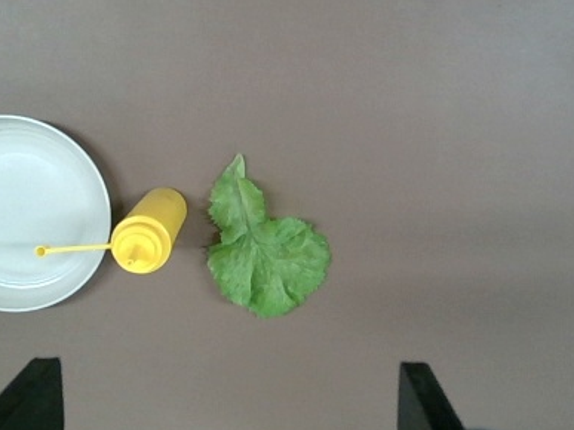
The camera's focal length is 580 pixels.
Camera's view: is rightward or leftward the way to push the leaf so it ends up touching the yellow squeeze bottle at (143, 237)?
Leftward.

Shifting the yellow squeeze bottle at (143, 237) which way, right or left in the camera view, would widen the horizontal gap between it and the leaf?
Left.

